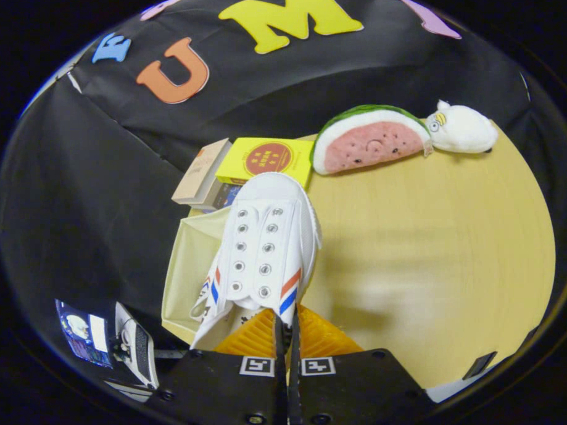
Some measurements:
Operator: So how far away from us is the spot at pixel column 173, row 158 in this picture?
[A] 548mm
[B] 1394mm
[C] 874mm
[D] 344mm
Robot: C
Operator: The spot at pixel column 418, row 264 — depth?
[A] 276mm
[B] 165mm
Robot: A
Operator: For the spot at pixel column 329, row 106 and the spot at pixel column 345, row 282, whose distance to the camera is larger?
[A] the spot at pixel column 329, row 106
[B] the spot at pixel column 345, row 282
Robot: A
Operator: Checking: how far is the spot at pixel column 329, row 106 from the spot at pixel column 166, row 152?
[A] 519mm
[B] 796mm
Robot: B
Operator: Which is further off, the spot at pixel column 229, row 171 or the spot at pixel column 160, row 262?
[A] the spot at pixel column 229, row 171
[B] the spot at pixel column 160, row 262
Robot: B
